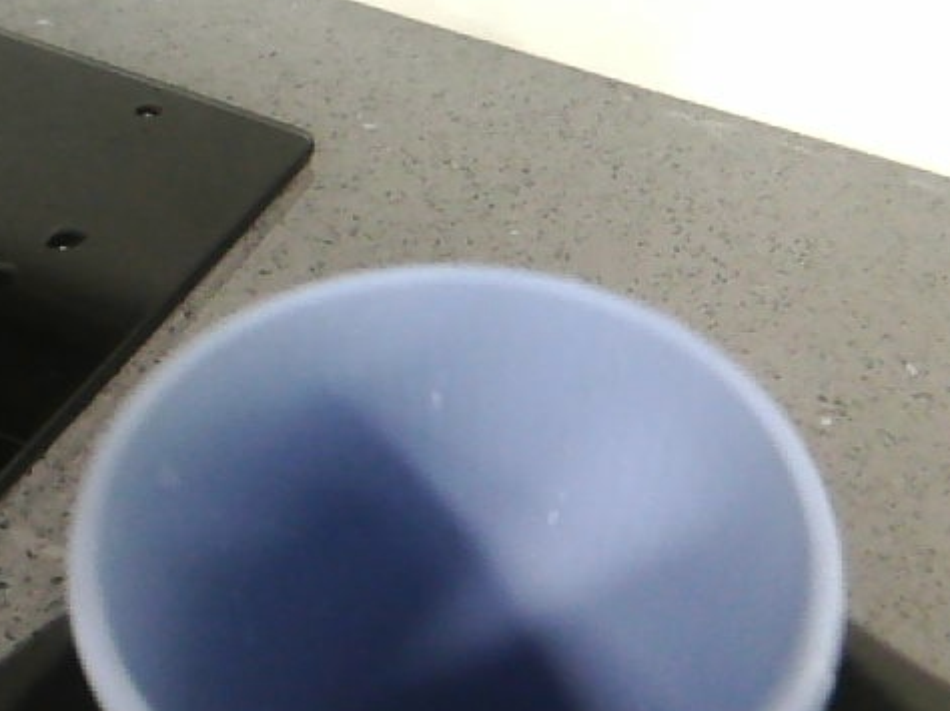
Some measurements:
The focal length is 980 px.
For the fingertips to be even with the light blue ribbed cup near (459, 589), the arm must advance 33 millimeters.
